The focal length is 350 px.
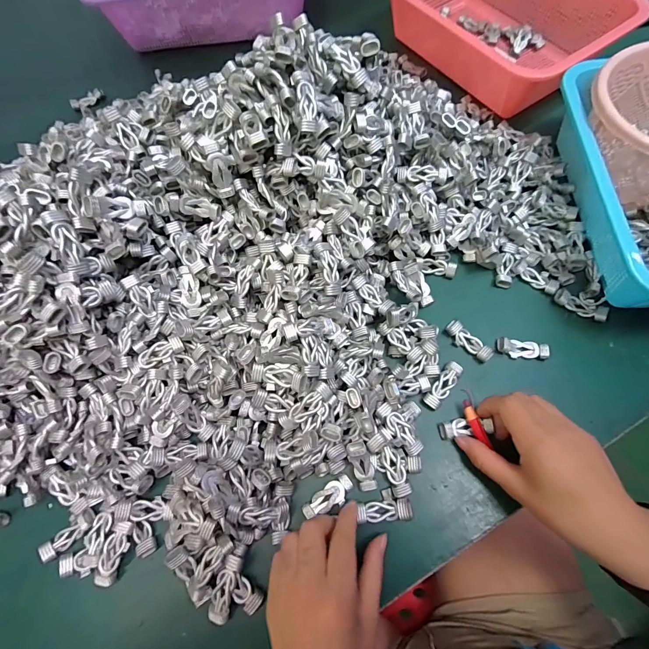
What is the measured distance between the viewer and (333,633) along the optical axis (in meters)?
0.200

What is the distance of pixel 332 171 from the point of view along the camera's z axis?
0.315m

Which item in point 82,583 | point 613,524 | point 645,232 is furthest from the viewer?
point 645,232

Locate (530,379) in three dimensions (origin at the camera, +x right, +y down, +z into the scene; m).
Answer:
(0.182, 0.048, 0.309)

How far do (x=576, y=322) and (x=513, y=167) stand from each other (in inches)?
6.79

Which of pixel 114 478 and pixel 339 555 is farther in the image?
pixel 114 478

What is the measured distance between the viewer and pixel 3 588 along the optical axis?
0.890 feet

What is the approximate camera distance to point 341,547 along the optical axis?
23.1cm

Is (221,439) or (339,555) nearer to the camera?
(339,555)

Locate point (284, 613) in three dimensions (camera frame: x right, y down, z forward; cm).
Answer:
(-2.5, 17.9, 21.6)

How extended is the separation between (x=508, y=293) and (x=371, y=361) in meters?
0.155

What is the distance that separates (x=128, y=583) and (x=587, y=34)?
0.731m

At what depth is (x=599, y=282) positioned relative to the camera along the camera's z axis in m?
0.323

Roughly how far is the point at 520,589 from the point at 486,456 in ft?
0.673

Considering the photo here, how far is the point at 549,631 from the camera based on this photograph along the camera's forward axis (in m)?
0.333

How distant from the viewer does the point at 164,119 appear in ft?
1.066

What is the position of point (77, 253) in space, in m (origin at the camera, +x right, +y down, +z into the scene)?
(-0.181, -0.052, 0.257)

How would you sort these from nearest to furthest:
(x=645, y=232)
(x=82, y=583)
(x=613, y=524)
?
(x=613, y=524) < (x=82, y=583) < (x=645, y=232)

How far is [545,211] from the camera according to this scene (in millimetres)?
347

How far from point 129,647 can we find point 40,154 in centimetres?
38.4

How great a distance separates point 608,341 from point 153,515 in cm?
41.8

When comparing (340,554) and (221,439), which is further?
(221,439)

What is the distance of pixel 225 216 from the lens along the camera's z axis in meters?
0.317
